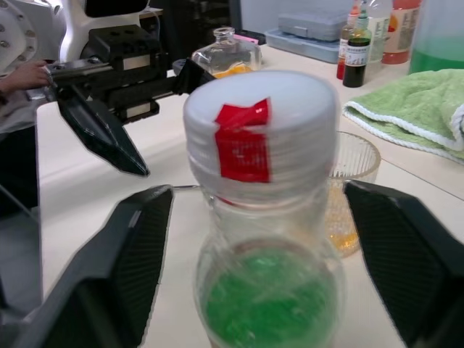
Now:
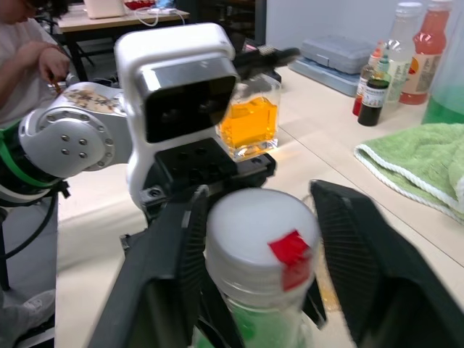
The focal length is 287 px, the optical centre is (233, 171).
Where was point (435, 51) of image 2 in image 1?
[412, 5]
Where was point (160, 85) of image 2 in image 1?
out of view
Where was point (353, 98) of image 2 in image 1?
[336, 65]
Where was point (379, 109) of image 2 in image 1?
[363, 68]
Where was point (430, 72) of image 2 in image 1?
[410, 27]
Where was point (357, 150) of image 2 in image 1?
[346, 108]
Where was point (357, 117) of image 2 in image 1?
[341, 80]
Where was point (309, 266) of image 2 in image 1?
moved
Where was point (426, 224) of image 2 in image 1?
[424, 167]
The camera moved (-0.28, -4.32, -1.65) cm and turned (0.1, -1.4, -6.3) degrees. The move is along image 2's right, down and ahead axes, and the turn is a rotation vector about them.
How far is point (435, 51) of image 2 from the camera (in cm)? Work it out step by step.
In image 1: (412, 5)
Lens distortion: small
Corrected for the turn = (412, 5) rotated by (-0.1, 1.4, 6.3) degrees = (439, 24)
Parallax in y = 24 − 51 = -27 px
Pixels from centre = 24 − 171 = -147 px
Depth = (focal length × move down − pixels from centre × move ahead) ÷ parallax = (287 × (-4.32) − (-147) × (-1.65)) ÷ (-27) = (-1239.84 − 242.55) ÷ (-27) = -1482.39 ÷ (-27) = 54.9 cm
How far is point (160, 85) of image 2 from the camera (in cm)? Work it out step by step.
In image 1: out of view, so can't triangulate
Depth by eye ≈ 10.1 cm
